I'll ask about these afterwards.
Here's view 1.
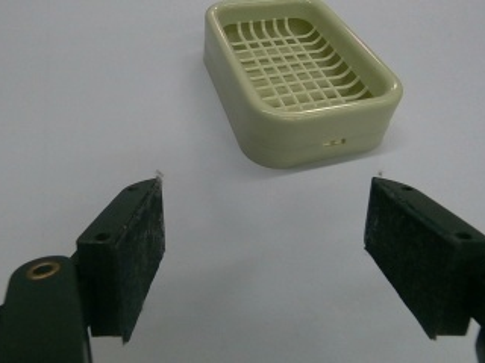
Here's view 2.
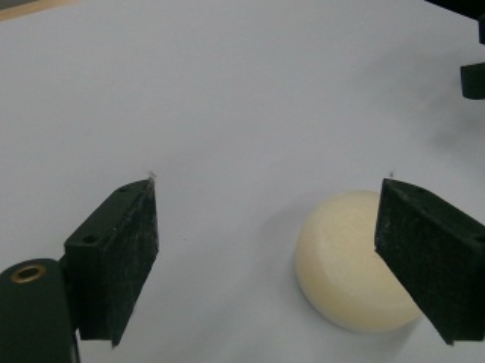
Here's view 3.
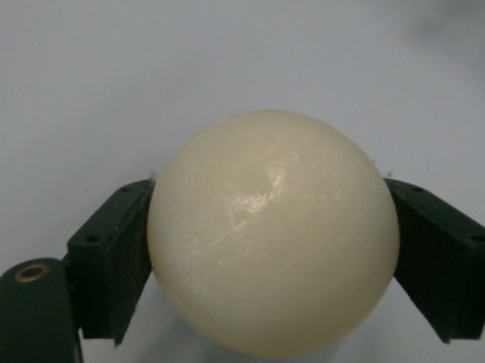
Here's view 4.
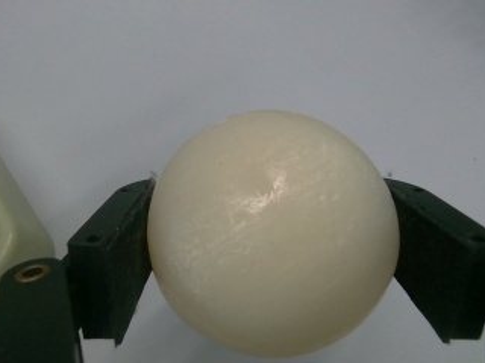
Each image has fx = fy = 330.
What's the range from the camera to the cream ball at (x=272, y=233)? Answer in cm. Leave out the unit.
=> 7.3
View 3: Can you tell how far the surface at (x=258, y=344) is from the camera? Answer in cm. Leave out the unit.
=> 7.1
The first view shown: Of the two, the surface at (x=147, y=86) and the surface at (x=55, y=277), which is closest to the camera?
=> surface at (x=55, y=277)
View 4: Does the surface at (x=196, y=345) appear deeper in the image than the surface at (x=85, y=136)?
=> No
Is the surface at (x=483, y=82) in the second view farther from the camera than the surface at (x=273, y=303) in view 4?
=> Yes
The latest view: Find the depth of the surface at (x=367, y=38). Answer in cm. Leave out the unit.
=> 25.0
